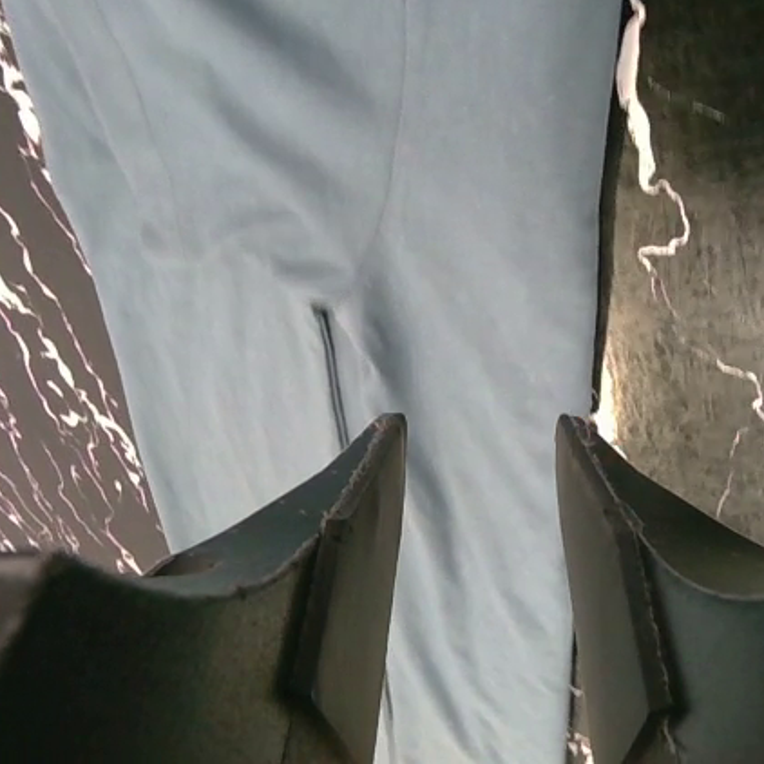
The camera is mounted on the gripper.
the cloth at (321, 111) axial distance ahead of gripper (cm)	13.7
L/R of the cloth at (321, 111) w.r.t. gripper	left
